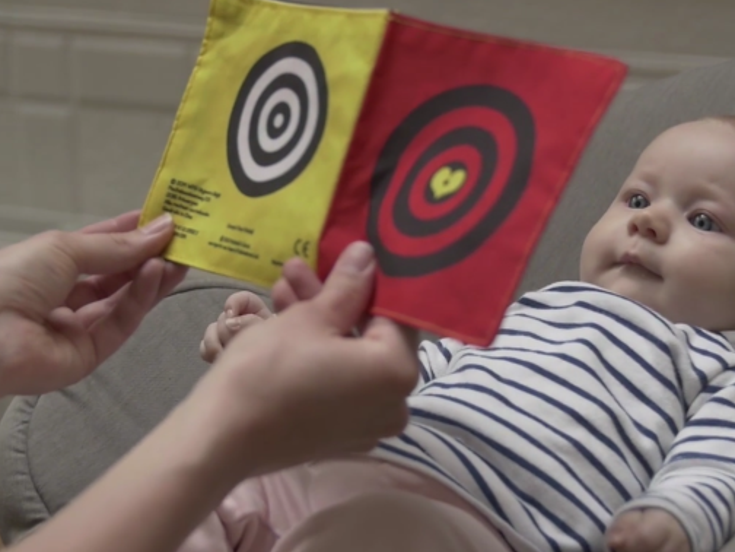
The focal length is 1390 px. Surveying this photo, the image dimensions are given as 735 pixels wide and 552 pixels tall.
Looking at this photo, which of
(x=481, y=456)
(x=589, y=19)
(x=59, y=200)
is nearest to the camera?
(x=481, y=456)

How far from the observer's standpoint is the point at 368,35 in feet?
2.91

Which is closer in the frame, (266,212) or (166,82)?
(266,212)

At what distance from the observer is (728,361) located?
43.5 inches

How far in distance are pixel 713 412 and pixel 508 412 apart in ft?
0.51

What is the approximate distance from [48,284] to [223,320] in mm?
146

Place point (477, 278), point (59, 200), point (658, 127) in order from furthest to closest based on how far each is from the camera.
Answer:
point (59, 200) > point (658, 127) > point (477, 278)

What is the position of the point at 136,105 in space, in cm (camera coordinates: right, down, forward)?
(-35, -26, 214)

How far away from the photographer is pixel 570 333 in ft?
3.73

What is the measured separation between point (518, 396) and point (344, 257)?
0.27m

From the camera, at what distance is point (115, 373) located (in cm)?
132

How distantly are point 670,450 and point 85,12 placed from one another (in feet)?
4.53

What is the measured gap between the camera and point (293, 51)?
943 millimetres

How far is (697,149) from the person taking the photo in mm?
1184

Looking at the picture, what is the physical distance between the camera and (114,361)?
4.38ft

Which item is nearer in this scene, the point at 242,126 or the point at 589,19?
the point at 242,126

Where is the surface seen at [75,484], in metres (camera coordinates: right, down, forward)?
(-0.26, 0.19, 1.24)

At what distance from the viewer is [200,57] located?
1.00m

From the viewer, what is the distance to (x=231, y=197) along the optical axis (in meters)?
0.96

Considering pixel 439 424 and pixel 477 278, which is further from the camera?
pixel 439 424

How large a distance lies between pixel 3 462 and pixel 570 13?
3.31 feet

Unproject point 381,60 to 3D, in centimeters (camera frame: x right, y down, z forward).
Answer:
(1, -14, 88)

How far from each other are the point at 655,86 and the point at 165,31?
3.01 feet
